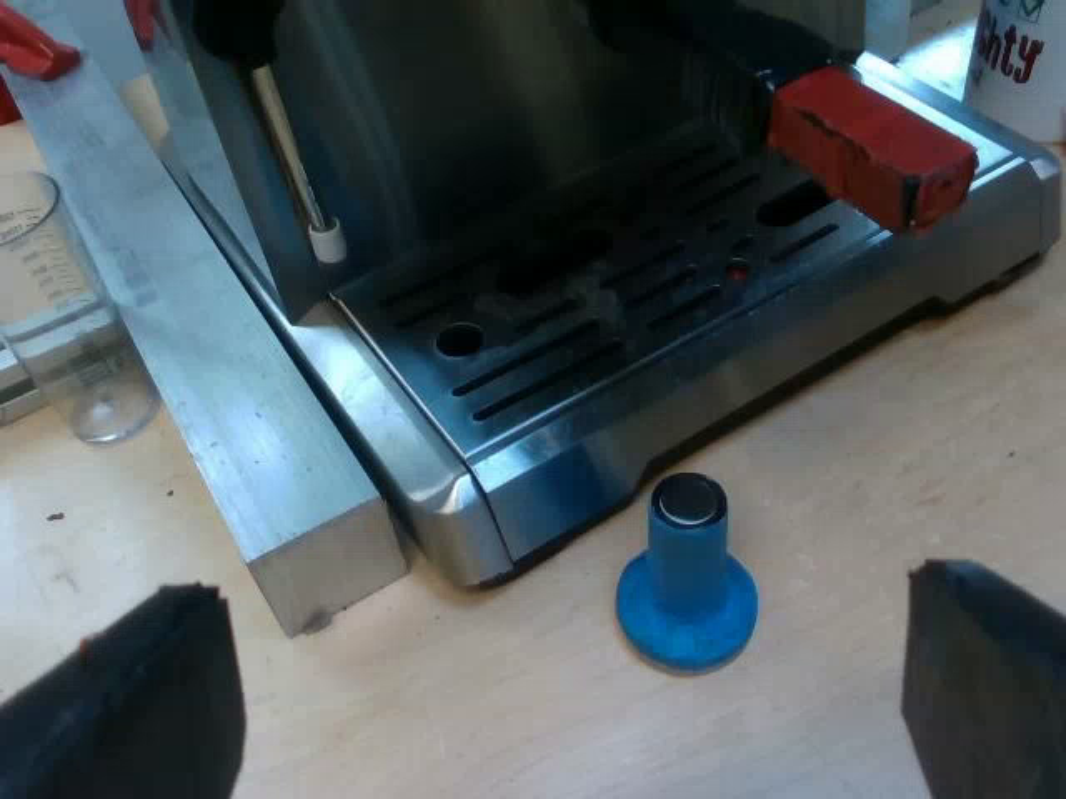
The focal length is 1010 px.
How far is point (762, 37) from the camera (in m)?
0.252
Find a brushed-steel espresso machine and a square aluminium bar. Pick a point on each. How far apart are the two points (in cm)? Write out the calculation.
Brushed-steel espresso machine: at (417, 100), depth ≈ 39.0 cm
Square aluminium bar: at (217, 400), depth ≈ 39.7 cm
Difference in the image plane ≈ 14.0 cm
Depth difference = 39.7 − 39.0 = 0.7 cm
Straight-line distance = √(difference in the image plane² + depth difference²) = √(14.0² + 0.7²) = 14.0 cm
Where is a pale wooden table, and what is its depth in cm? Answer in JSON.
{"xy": [833, 483], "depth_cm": 40.4}
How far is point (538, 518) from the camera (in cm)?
37.0
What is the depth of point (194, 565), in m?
0.409
